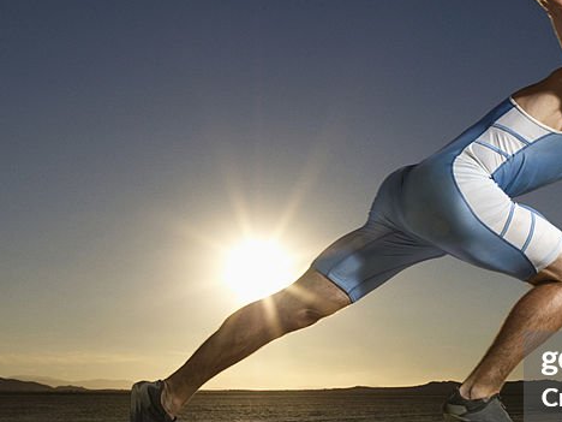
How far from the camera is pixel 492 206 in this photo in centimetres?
392

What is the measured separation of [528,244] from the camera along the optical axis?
396 centimetres

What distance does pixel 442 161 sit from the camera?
3.99 meters

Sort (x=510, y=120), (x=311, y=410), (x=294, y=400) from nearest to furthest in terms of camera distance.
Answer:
1. (x=510, y=120)
2. (x=311, y=410)
3. (x=294, y=400)

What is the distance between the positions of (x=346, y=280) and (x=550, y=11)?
4.60 feet

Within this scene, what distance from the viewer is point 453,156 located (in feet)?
13.1

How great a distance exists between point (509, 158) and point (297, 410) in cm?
1279

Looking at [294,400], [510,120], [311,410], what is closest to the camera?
[510,120]

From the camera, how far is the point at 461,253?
4.06 metres

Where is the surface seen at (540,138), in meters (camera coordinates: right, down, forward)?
(0.92, -0.26, 3.91)

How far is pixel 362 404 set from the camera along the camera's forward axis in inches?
762

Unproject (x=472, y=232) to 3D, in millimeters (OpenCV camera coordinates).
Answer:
(682, 77, 3949)

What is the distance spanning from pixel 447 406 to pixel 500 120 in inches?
42.1

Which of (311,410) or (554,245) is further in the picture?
(311,410)

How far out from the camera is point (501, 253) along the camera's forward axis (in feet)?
13.1

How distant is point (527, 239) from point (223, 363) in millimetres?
1483

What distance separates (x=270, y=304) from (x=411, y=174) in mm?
871

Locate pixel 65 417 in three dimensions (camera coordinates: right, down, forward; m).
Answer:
(-2.63, 2.54, 14.13)

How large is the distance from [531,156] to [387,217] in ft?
2.10

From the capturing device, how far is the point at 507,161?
3.95 metres

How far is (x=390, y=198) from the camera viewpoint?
4.23 m

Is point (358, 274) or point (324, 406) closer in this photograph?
point (358, 274)
